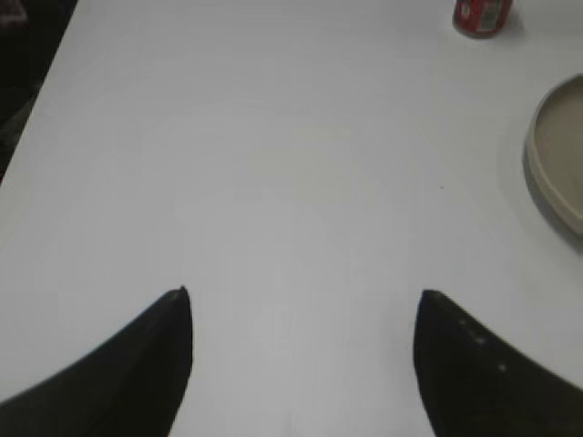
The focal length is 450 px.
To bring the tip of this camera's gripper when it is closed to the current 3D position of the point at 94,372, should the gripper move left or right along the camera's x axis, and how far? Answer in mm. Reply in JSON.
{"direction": "left", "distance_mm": 37}

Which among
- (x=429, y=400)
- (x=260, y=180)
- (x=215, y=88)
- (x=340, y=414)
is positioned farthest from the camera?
(x=215, y=88)

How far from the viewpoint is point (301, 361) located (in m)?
0.33

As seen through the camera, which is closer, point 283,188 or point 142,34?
point 283,188

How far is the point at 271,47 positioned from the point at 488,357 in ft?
1.62

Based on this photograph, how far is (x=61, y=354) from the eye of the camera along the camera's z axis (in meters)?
0.34

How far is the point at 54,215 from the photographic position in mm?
408

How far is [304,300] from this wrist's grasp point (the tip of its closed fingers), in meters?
0.23

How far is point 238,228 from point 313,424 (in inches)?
6.55

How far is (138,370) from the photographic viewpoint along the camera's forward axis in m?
0.08

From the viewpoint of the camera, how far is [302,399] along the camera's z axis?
0.31 meters

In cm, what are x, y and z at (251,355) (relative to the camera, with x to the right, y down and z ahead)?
(-3.1, 11.0, 33.0)

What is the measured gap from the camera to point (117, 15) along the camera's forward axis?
0.57 metres

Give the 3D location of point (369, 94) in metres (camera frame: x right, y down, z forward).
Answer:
(0.080, -0.119, 0.475)

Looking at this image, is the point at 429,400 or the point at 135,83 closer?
the point at 429,400

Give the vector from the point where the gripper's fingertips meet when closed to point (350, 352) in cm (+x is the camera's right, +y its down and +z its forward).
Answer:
(3.9, 7.5, 20.8)

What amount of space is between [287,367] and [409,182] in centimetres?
19.6

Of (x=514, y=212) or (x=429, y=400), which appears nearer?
(x=429, y=400)

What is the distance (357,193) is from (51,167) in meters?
0.30

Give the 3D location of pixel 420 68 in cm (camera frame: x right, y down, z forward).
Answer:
(13.8, -15.1, 49.3)

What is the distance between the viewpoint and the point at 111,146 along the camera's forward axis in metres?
0.45

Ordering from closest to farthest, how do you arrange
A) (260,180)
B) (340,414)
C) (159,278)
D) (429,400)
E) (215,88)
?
(429,400) → (340,414) → (159,278) → (260,180) → (215,88)

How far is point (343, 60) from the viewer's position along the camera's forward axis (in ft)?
1.66

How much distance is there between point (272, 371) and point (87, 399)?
0.27m

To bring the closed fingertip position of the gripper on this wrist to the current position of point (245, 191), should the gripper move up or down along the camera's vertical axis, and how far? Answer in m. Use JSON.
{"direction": "up", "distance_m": 0.046}

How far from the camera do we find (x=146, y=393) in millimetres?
88
